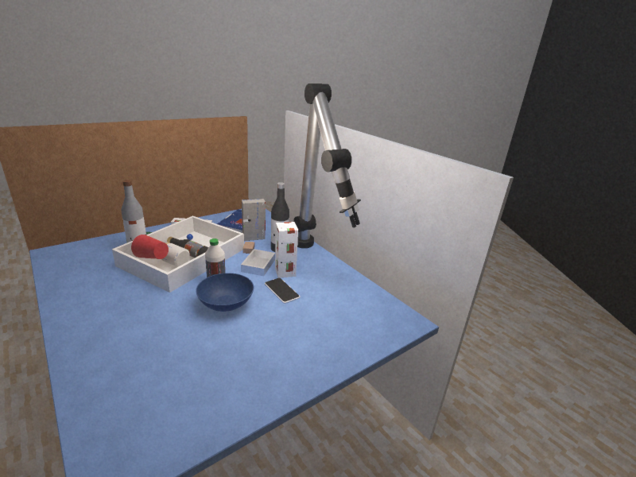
Seen from the camera, of the bottle seen at (215, 258) and the tray seen at (257, 262) the further one is the tray.
In camera coordinates, the jar seen at (176, 255) has a depth of 4.7 ft.
The spot at pixel (331, 228) appears at a camera distance of 6.2 ft.
The spot at pixel (312, 224) lies at roughly 5.4 ft from the camera.
Measured in 3D, the distance from the jar seen at (176, 255) to the bottle seen at (215, 258) is 0.7 ft.
The camera is separated from the spot at pixel (240, 215) by 6.2 ft.
From where the picture was taken, the spot at pixel (109, 227) is about 6.0 ft away.
Judging by eye, the spot at pixel (116, 215) is 6.0 ft from the camera.
